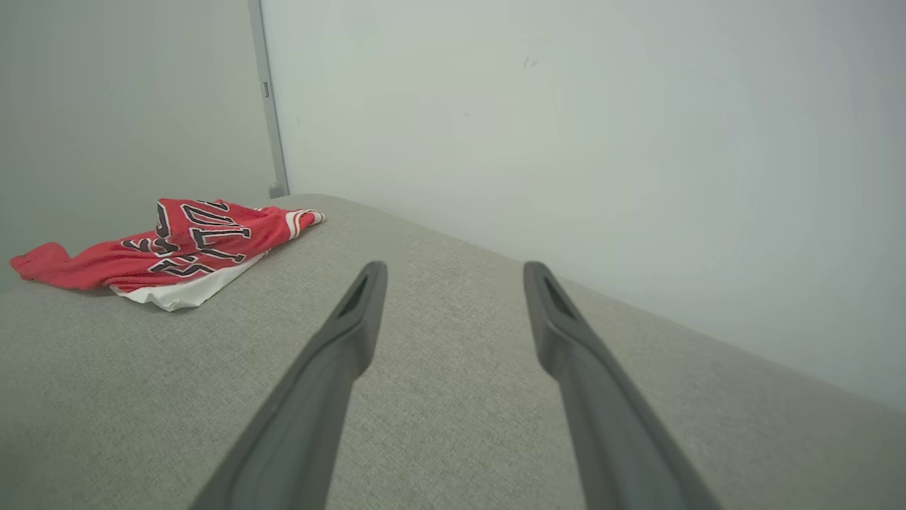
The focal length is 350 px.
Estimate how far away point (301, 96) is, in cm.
85.4
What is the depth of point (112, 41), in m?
0.623
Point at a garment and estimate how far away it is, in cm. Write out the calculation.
Location: (170, 247)
Edges: (166, 310), (168, 199)
Apparent size = sqrt((168 - 166)**2 + (310 - 199)**2) = 111 px
Real size ~ 11.7 cm
Depth = focal length * real size / apparent size = 350 * 11.7 / 111 = 36.9 cm
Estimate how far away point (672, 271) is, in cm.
51.5
